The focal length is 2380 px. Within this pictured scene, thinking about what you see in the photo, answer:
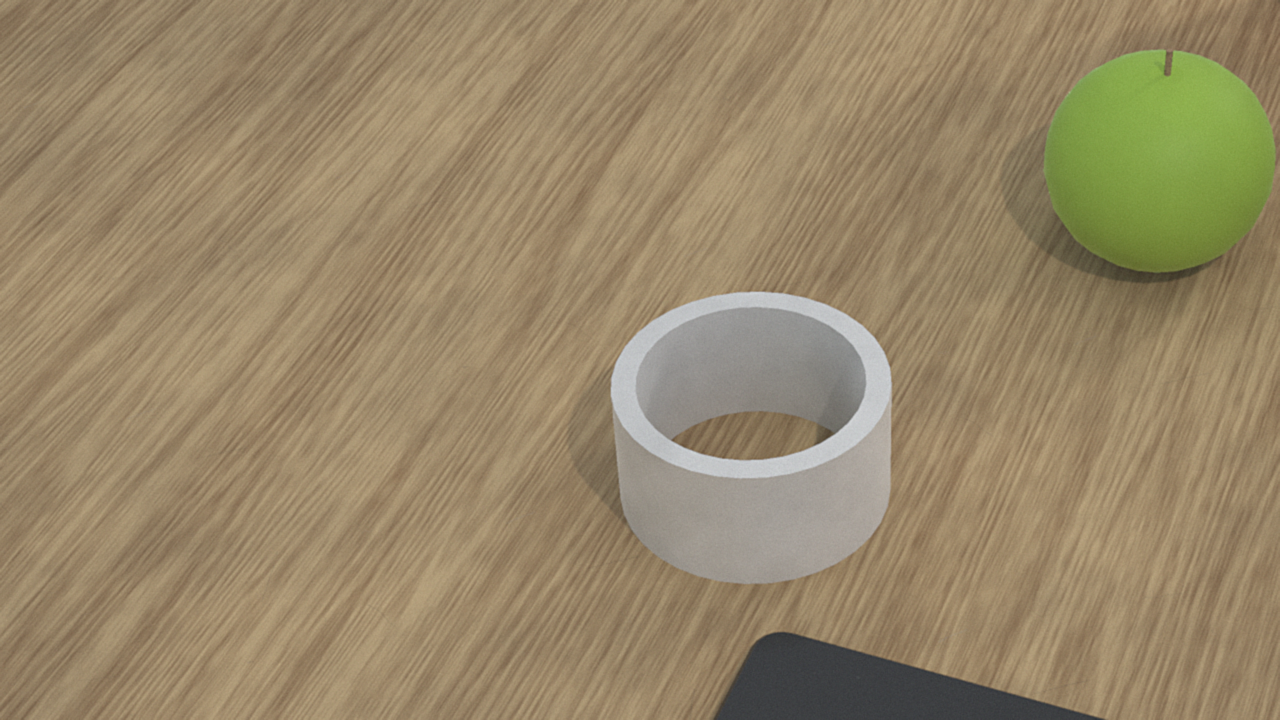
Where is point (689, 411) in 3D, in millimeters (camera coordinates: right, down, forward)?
(17, 18, 832)

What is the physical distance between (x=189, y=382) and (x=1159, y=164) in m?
0.36

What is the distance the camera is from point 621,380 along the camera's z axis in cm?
78.5

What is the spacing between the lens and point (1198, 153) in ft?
2.73

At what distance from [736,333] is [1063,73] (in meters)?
0.25

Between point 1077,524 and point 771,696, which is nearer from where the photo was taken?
point 771,696

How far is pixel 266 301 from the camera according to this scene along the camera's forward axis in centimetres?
90.5

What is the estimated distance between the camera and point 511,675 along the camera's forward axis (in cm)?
75.5

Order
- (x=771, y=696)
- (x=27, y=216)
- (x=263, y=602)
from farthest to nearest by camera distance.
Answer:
(x=27, y=216) > (x=263, y=602) > (x=771, y=696)

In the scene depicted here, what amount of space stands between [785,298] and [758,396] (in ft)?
0.14

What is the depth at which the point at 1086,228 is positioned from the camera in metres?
0.86

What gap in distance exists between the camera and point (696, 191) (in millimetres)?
941

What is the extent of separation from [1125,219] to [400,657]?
300 mm

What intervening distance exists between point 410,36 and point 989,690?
446 millimetres

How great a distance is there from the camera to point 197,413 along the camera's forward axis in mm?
859

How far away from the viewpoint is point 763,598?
2.536ft

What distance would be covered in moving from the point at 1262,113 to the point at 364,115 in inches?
14.47

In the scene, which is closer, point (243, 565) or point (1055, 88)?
point (243, 565)

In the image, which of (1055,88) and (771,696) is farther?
(1055,88)

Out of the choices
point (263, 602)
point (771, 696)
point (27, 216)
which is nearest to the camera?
point (771, 696)

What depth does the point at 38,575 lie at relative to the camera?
2.629 ft

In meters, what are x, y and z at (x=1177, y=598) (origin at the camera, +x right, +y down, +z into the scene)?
(0.172, 0.076, 0.762)

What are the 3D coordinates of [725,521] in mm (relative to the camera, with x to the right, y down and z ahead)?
(27, 52, 761)
